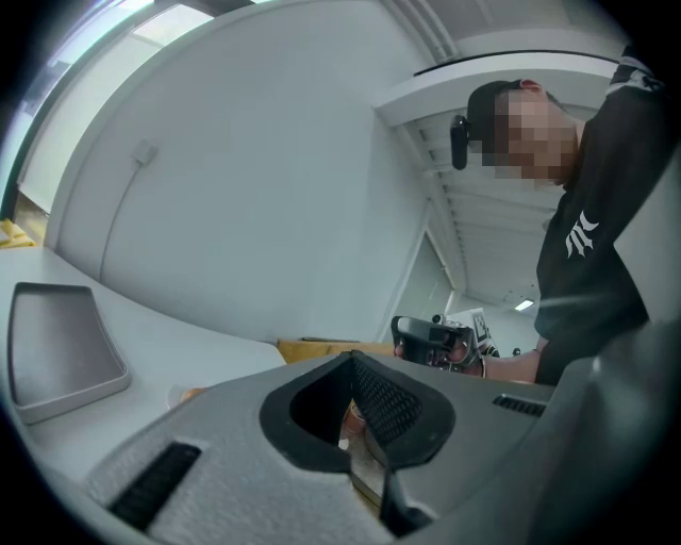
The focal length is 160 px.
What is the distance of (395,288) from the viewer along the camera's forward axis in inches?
61.03

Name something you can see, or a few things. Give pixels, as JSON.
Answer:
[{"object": "food", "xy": [187, 394]}]

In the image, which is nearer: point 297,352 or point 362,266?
point 297,352

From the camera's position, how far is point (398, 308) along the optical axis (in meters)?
2.034

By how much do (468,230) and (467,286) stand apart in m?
2.857

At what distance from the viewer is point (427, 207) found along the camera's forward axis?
162.3 centimetres

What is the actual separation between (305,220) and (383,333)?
1.305m

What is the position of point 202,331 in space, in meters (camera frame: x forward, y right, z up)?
(0.458, -0.516, -0.220)

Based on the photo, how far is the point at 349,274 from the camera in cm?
108.1

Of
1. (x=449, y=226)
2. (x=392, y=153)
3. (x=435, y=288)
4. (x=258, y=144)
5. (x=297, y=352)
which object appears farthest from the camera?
(x=435, y=288)

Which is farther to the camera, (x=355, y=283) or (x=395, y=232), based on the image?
(x=395, y=232)

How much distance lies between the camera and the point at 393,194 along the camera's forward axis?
3.934 ft

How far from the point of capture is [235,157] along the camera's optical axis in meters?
0.505

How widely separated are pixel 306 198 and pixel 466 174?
64.18 inches

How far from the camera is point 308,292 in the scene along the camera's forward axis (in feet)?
2.934

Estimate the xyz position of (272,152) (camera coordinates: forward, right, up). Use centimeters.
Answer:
(59.3, -31.7, 53.8)

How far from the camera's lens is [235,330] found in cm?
65.8

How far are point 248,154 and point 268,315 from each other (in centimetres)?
75.7
